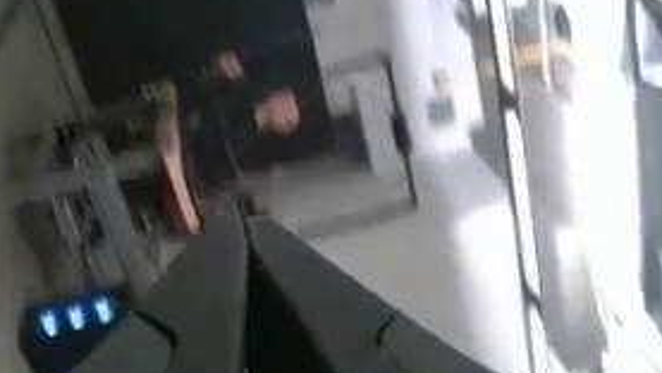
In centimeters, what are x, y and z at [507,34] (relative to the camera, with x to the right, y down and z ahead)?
(79.0, -70.8, 377.5)

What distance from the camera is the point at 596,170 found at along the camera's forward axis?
3938 mm

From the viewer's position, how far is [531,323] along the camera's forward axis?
14.141ft

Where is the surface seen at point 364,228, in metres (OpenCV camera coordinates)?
(0.146, 0.205, 4.120)

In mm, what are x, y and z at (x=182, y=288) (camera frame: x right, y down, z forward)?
(-16, 11, 81)

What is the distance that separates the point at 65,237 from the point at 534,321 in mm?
2379

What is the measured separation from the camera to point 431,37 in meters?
3.999

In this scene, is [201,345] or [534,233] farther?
[534,233]

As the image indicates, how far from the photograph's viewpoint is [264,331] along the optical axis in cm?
8.8

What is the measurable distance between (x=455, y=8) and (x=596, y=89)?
79.1 centimetres

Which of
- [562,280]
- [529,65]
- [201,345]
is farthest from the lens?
[562,280]

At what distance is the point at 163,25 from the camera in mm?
3751

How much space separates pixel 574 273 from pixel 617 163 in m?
0.734

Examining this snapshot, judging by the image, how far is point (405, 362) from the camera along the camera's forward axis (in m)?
0.070

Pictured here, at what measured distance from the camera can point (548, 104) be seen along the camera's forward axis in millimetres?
3922

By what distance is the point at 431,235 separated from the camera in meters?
4.228

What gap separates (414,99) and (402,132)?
0.583 ft

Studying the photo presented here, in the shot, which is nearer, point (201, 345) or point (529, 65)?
point (201, 345)

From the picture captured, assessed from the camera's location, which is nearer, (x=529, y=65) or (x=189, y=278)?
(x=189, y=278)

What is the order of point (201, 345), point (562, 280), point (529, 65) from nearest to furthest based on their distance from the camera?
point (201, 345)
point (529, 65)
point (562, 280)

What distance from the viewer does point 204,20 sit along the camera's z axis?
3759 mm

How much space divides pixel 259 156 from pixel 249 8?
0.736 metres
